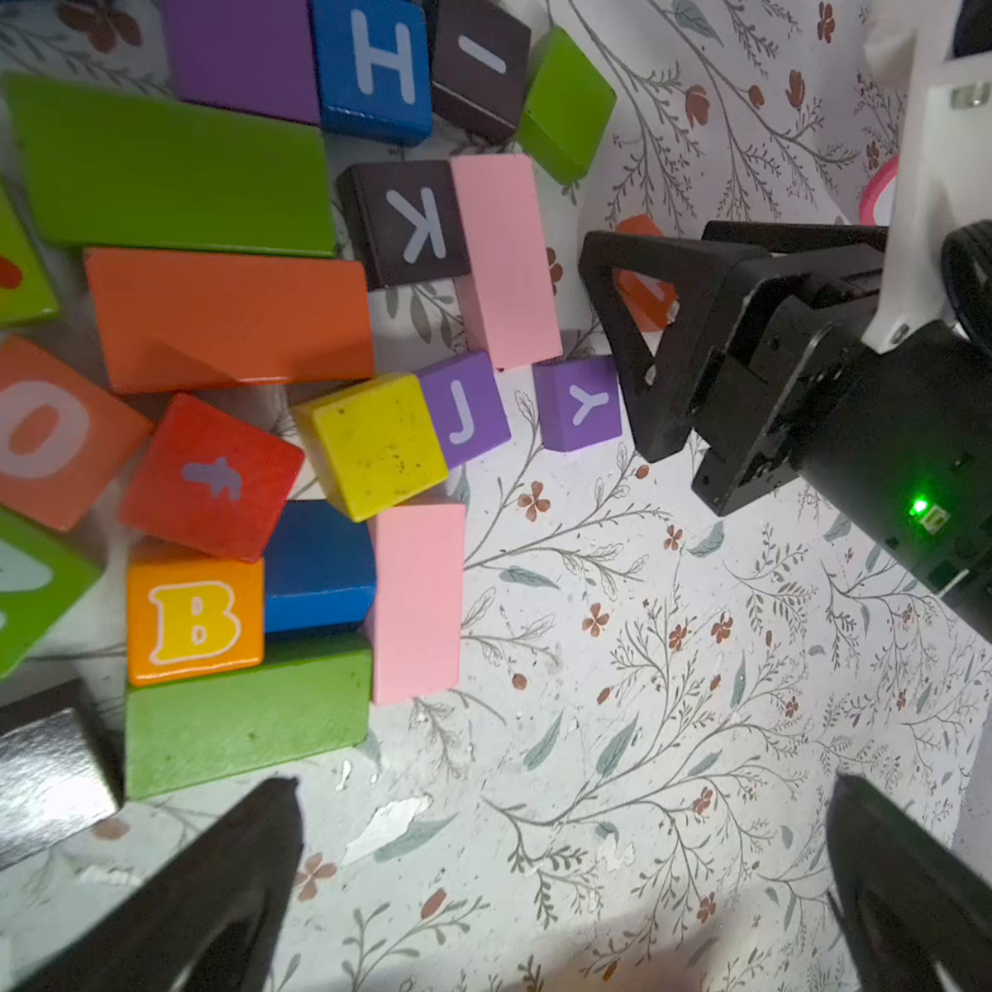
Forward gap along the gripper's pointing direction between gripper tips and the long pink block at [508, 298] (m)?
Around 0.124 m forward.
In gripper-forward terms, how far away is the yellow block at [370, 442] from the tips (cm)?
7.4 cm forward.
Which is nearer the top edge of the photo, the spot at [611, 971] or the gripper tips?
The gripper tips are nearer the top of the photo than the spot at [611, 971].
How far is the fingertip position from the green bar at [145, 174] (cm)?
About 15.3 cm from the green bar at [145, 174].
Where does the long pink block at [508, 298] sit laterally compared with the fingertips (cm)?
2.2 cm left, approximately.
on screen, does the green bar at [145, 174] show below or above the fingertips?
The green bar at [145, 174] appears above the fingertips in the photo.
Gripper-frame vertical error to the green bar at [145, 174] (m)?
The gripper should go 0.092 m up.
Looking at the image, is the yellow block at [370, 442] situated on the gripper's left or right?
From what I can see, left.
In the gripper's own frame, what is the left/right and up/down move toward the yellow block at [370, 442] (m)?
Shift 0.054 m left and 0.033 m up.
